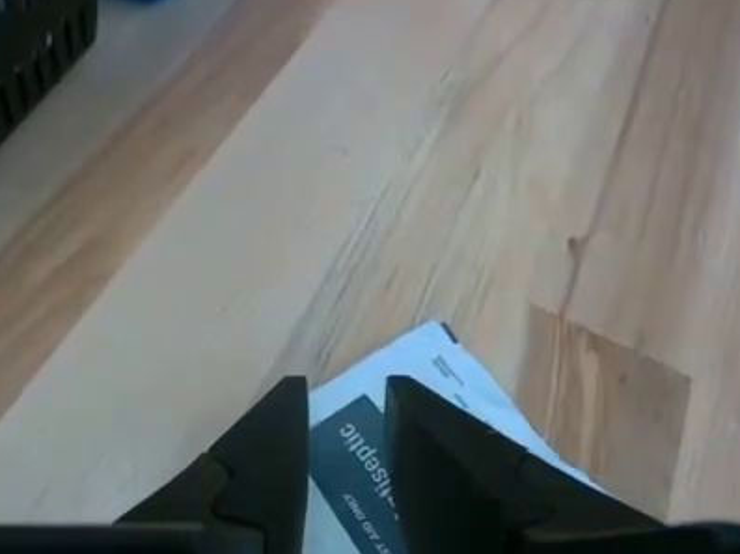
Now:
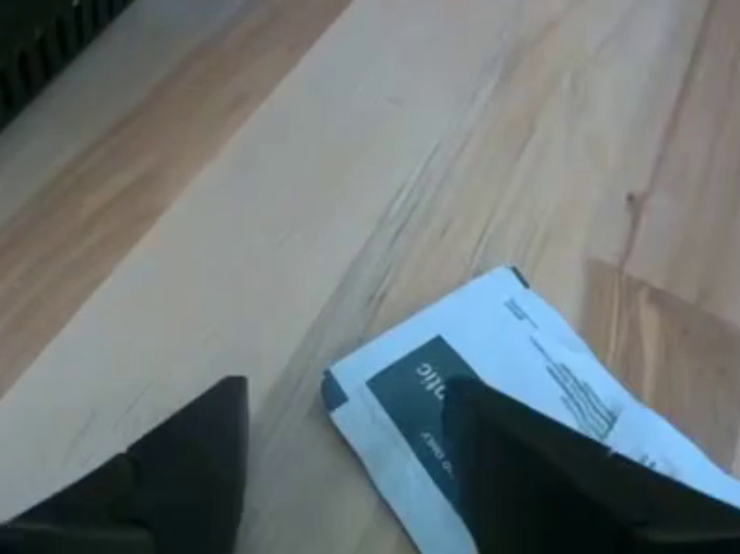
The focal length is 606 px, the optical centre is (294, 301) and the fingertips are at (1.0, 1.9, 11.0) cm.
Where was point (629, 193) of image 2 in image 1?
[570, 237]
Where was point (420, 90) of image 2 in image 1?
[367, 136]
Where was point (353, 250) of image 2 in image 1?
[301, 305]
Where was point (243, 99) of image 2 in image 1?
[191, 155]
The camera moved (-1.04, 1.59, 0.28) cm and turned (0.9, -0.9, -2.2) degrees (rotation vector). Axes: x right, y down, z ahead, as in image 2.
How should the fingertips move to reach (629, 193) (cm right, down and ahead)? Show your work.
In image 1: (570, 237)
Lens distortion: small
Corrected for the turn = (570, 237) rotated by (-0.9, 0.9, 2.2) degrees = (583, 257)
Disparity in y = 257 - 193 = 64 px
Pixels from centre = 257 - 301 = -44 px
Depth = (focal length · move down - pixels from centre · move ahead) / disparity = (606 · 1.59 - (-44) · 0.28) / 64 = (963.54 - (-12.32)) / 64 = 975.86 / 64 = 15.2 cm
Right of the camera = (x - centre x) · depth / focal length = (629 - 294) · 15.2 / 606 = 8.4 cm
Down from the camera = (y - centre y) · depth / focal length = (193 - 301) · 15.2 / 606 = -2.7 cm
Offset = (right, down, depth) - fingertips = (8.4, -2.7, 15.2) - (1.0, 1.9, 11.0) = (7.4, -4.6, 4.2) cm
Would the fingertips close on that exact spot? no
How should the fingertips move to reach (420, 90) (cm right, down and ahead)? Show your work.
In image 1: (367, 136)
Lens distortion: small
Corrected for the turn = (367, 136) rotated by (-0.9, 0.9, 2.2) degrees = (382, 149)
Disparity in y = 149 - 90 = 59 px
Pixels from centre = 149 - 301 = -152 px
Depth = (focal length · move down - pixels from centre · move ahead) / disparity = (606 · 1.59 - (-152) · 0.28) / 59 = (963.54 - (-42.56)) / 59 = 1006.1 / 59 = 17.1 cm
Right of the camera = (x - centre x) · depth / focal length = (420 - 294) · 17.1 / 606 = 3.6 cm
Down from the camera = (y - centre y) · depth / focal length = (90 - 301) · 17.1 / 606 = -6.0 cm
Offset = (right, down, depth) - fingertips = (3.6, -6.0, 17.1) - (1.0, 1.9, 11.0) = (2.6, -7.9, 6.1) cm
Would the fingertips close on that exact spot? no
